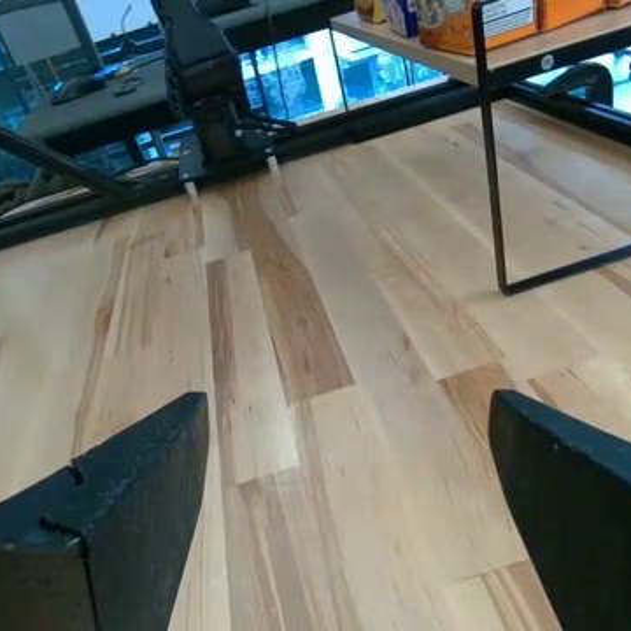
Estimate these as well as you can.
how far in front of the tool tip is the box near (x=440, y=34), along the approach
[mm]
303mm
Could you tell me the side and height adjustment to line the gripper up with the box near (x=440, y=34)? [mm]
77mm right / 97mm up
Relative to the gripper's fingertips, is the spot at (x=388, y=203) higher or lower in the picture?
higher
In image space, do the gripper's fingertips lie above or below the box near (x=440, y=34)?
below
